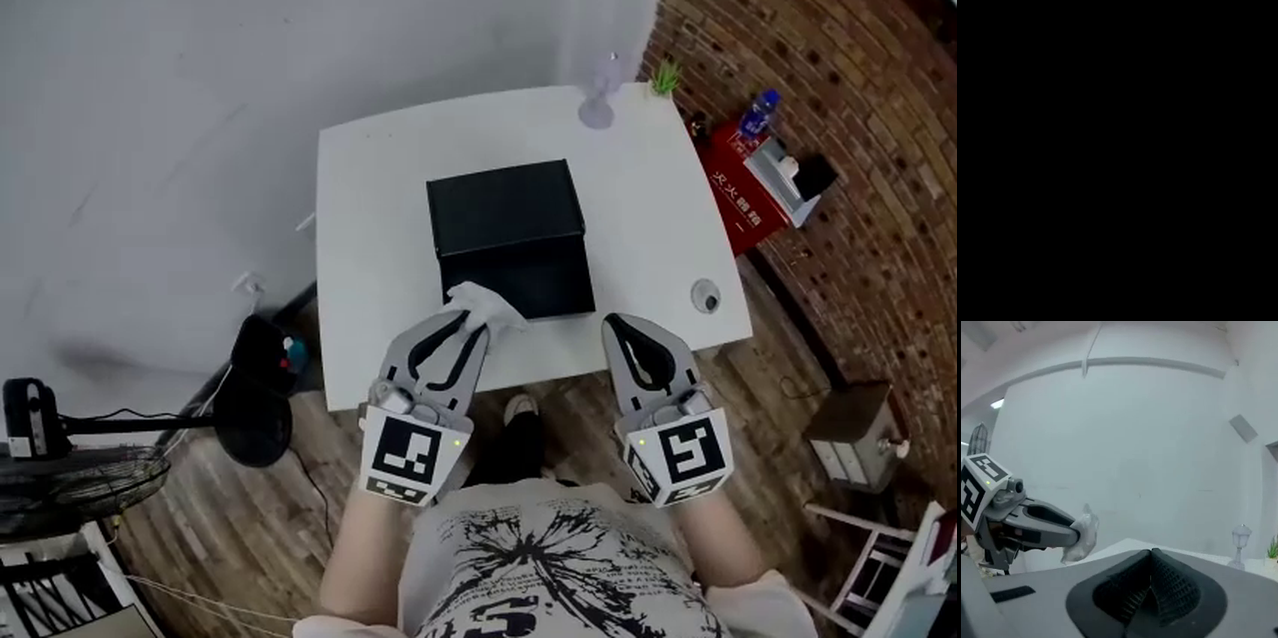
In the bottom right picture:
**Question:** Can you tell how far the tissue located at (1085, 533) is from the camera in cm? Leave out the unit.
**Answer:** 18.7

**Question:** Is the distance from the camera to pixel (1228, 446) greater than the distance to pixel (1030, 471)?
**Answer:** nope

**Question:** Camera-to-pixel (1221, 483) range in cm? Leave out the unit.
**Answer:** 87.7

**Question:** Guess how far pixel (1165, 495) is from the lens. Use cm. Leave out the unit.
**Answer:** 95.3

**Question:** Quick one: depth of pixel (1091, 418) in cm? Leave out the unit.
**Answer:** 109.9

